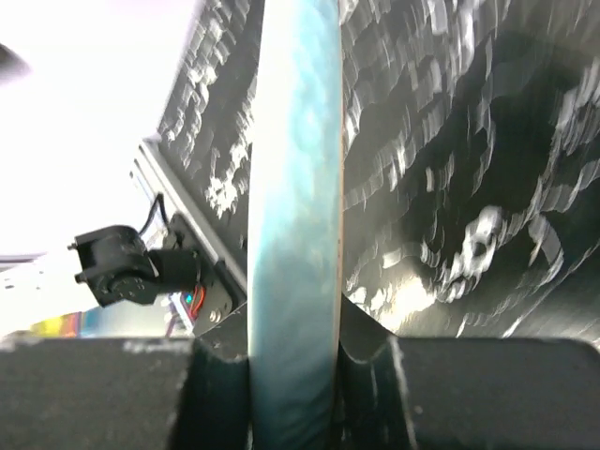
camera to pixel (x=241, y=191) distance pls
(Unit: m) Roughly 0.471 meters from the viewpoint.
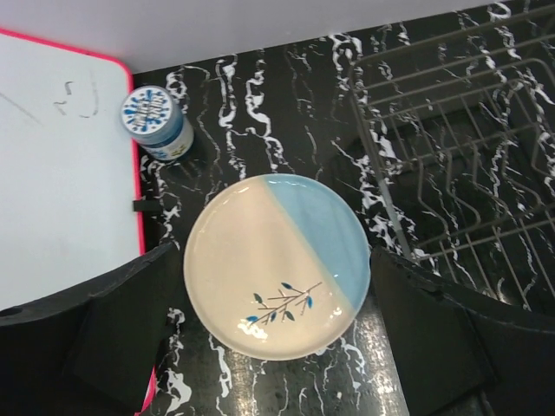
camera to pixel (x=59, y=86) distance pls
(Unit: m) Roughly 0.383 meters from the viewpoint.
